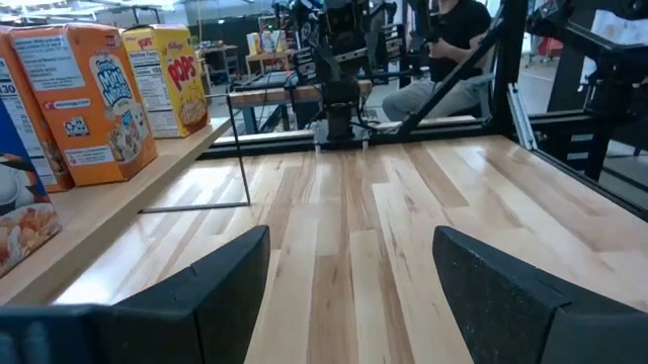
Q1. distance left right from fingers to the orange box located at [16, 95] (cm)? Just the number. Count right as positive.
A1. -23.5

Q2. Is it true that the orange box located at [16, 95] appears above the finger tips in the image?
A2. Yes

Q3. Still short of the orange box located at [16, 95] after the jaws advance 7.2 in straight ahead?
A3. No

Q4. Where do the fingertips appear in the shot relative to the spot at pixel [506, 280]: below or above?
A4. Above

